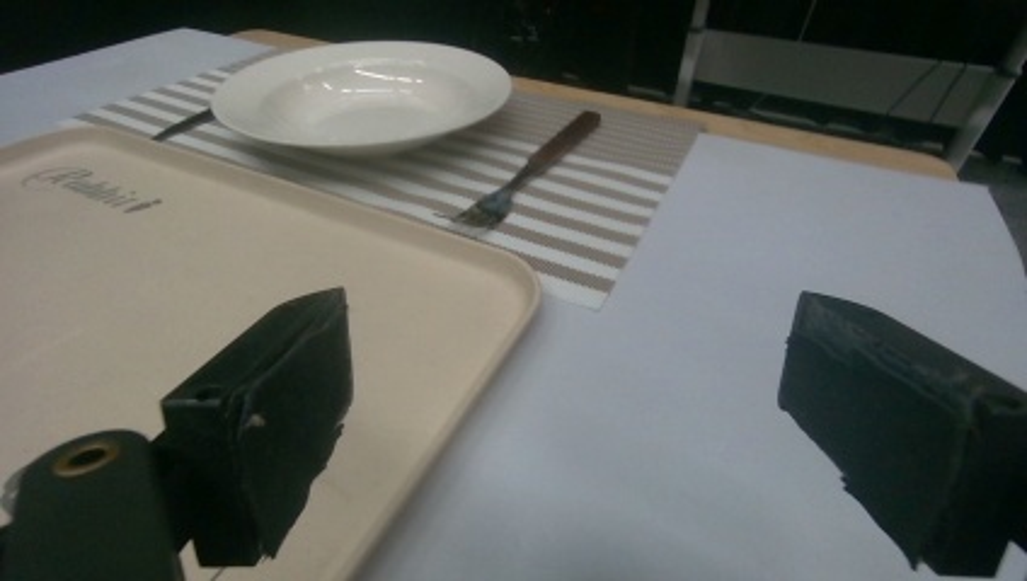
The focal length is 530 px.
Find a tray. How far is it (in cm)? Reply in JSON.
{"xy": [161, 243], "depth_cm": 28.7}
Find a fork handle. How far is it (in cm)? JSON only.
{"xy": [582, 127], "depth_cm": 39.9}
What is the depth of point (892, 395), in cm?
7.0
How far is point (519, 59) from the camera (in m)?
1.852
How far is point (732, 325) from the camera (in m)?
0.249
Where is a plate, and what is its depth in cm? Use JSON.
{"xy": [354, 98], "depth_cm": 43.6}
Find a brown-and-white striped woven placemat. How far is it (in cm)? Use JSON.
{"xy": [572, 228], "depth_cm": 30.9}
